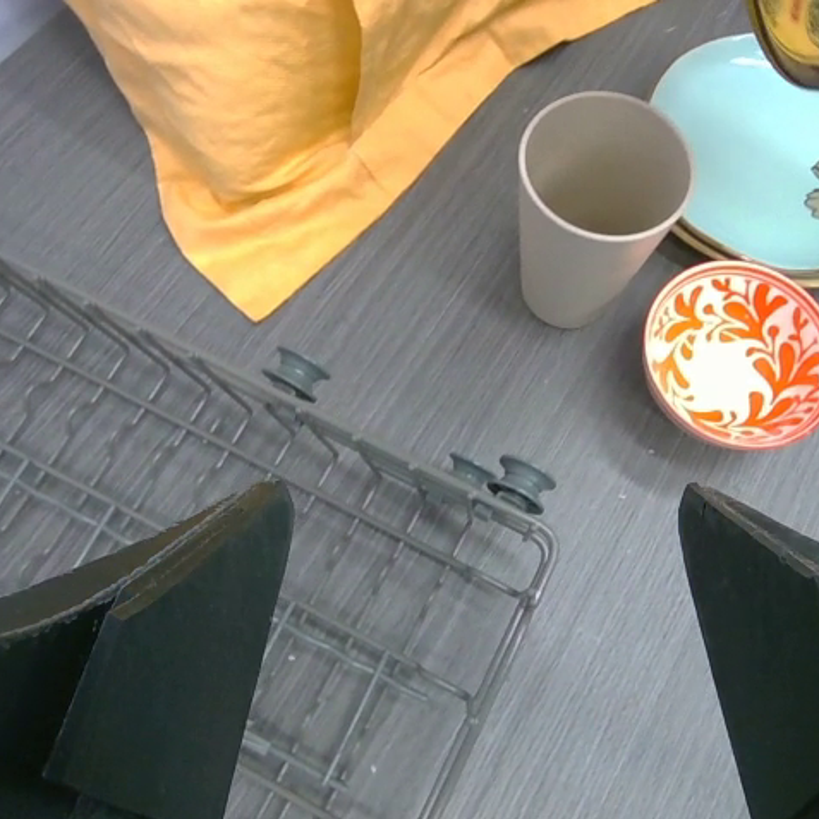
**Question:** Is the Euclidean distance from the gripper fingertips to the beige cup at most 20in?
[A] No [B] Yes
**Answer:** [B] Yes

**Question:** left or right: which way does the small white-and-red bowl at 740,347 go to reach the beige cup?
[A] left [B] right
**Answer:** [A] left

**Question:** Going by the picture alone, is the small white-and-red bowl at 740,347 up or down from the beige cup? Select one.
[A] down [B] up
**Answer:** [A] down

